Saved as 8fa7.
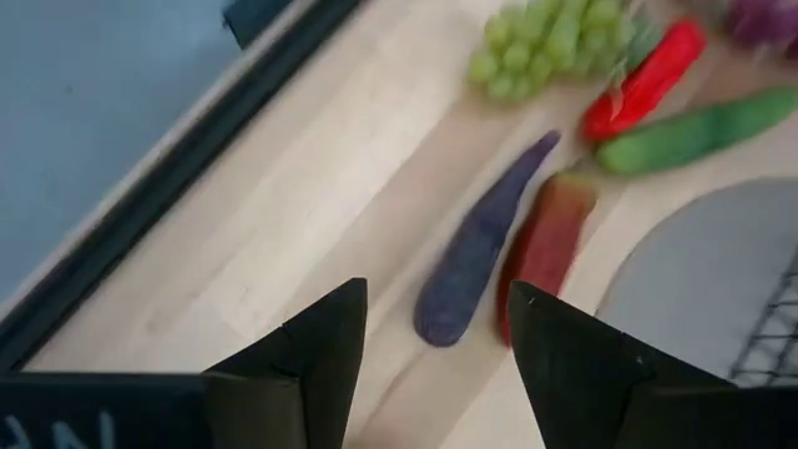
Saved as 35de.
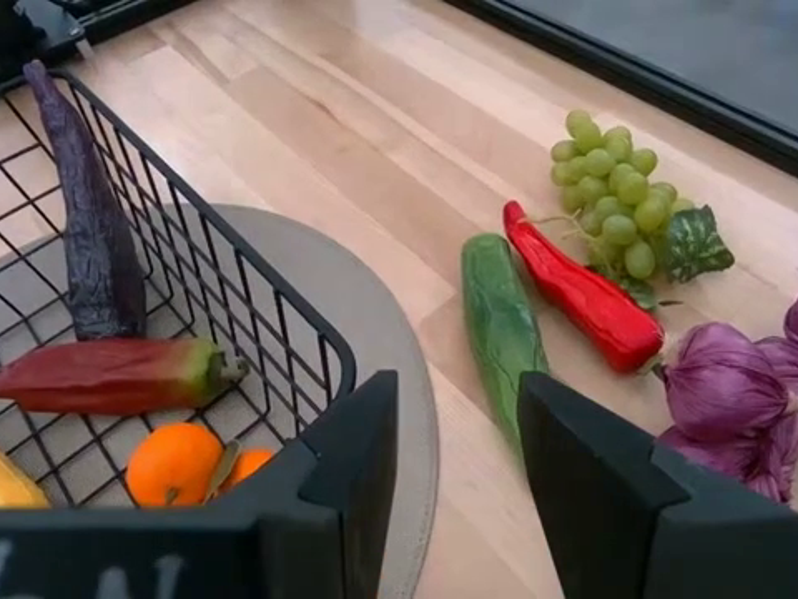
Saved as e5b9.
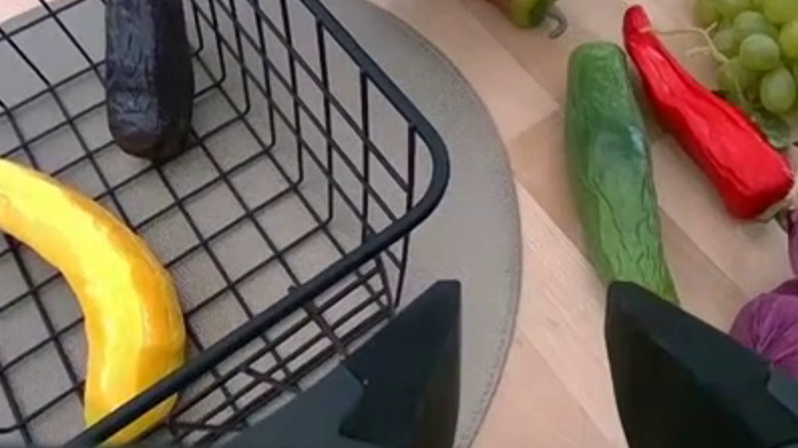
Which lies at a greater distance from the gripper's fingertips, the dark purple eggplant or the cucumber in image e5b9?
the dark purple eggplant
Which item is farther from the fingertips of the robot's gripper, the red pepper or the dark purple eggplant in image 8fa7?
the red pepper
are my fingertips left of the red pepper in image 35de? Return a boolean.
true
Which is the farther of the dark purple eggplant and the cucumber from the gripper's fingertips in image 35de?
the dark purple eggplant
